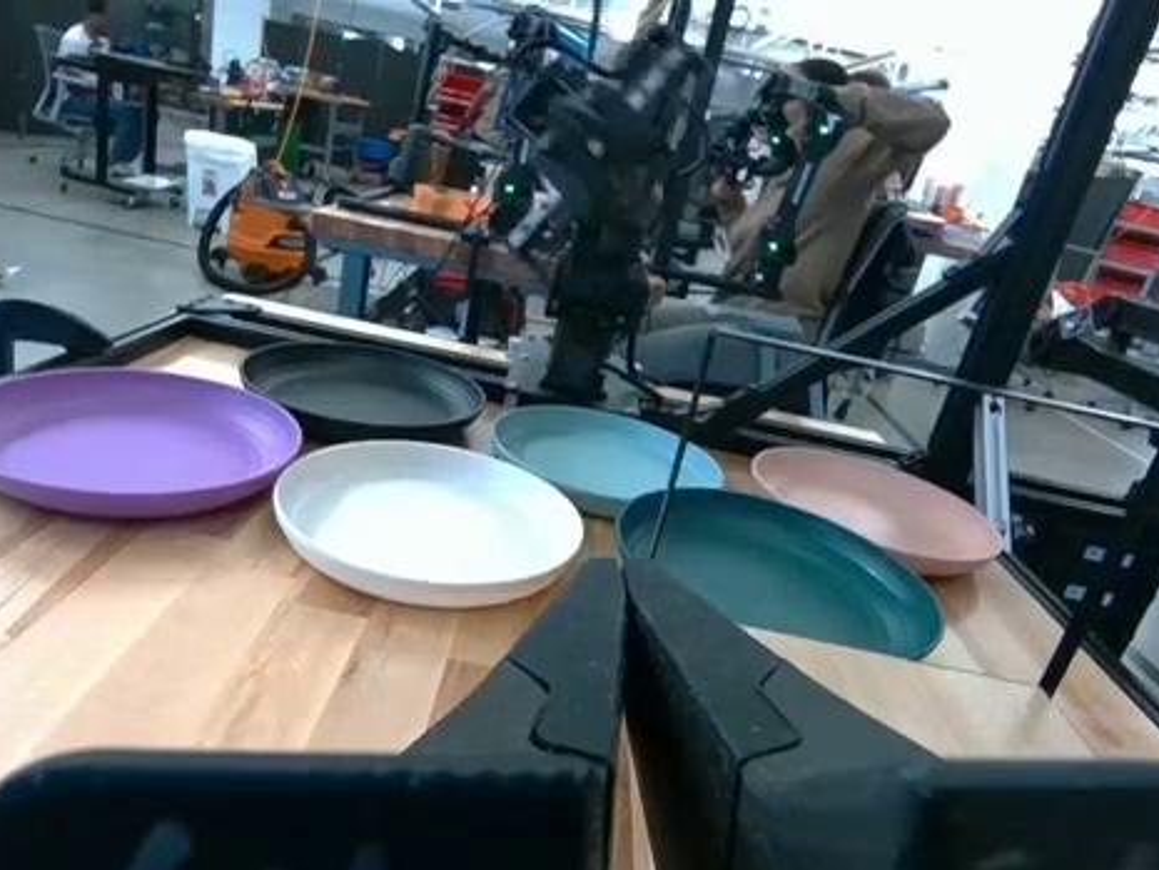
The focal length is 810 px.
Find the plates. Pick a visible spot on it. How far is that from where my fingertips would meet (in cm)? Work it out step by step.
Where the fingertips would meet: at (628, 596), depth ≈ 11.0 cm
Plates: at (429, 519), depth ≈ 52.0 cm
Forward = object depth - fingertip depth = 52.0 - 11.0 = 41.0 cm
Right of the fingertips ≈ -8.9 cm
Down from the fingertips ≈ 2.2 cm
Total distance = √(forward² + right² + down²) = √(41.0² + (-8.9)² + 2.2²) = 42.0 cm
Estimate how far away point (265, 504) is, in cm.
49.8
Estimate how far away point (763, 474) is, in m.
0.699
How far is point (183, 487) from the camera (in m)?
0.449
